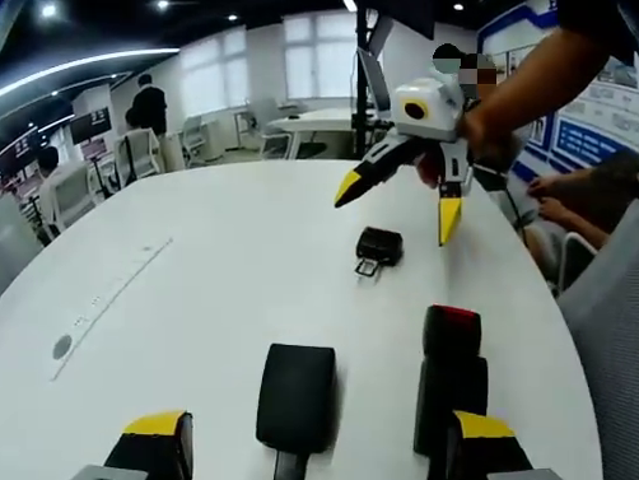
(1) How far back from the lens is the spot at pixel <280, 130>?
Solution: 207.9cm
(2) Is the spot at pixel <385, 222> farther from the camera than the spot at pixel <376, 396>?
Solution: yes
(3) Checking: how far is the spot at pixel <325, 71> from my camera right now?
Solution: 355.2cm
